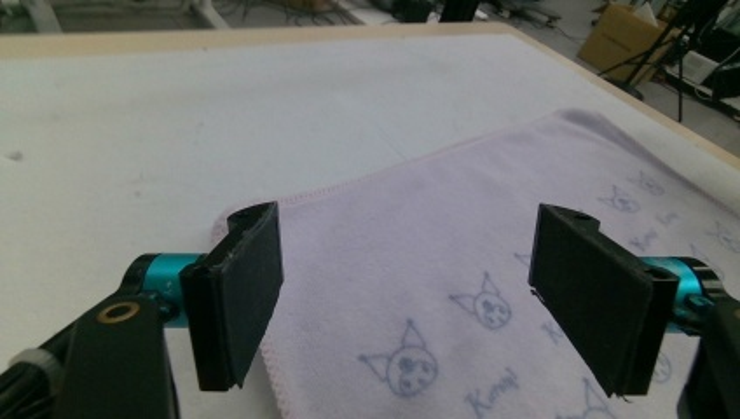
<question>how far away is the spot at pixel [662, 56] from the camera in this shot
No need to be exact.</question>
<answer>227 centimeters</answer>
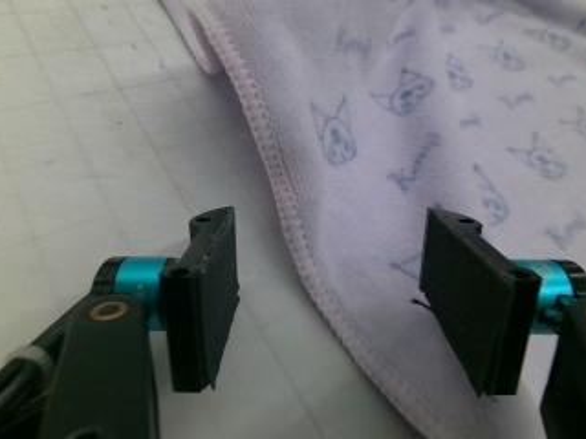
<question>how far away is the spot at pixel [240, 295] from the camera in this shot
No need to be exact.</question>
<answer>11 centimeters</answer>
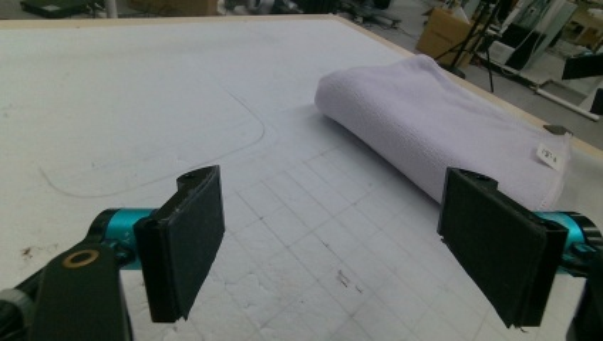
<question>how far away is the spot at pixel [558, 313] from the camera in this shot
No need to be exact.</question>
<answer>18 centimeters</answer>
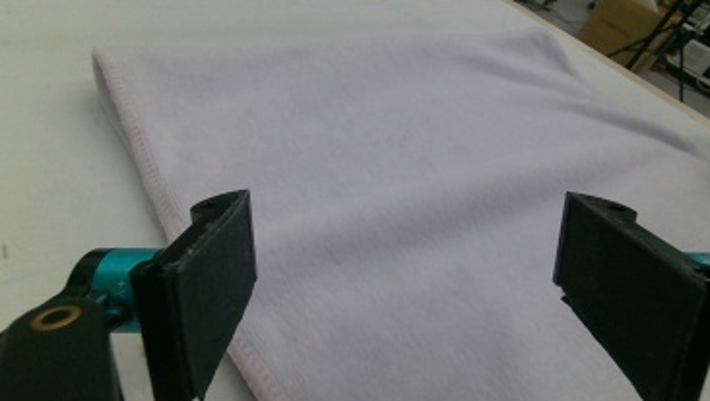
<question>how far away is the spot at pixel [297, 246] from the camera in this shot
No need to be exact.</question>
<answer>16 centimeters</answer>
